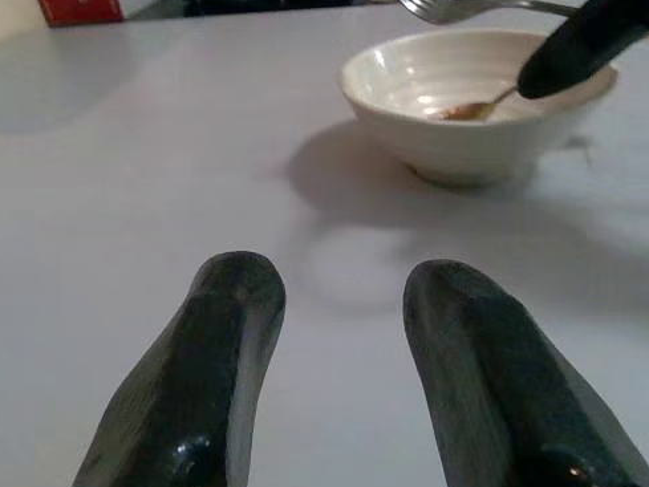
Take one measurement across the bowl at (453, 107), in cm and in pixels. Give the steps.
Physical size ≈ 12.4 cm
Opposite edges: (351, 107), (593, 107)
Size in pixels = 593 - 351 = 242 px
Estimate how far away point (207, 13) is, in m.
0.846
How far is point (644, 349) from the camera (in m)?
0.213
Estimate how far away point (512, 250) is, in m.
0.273
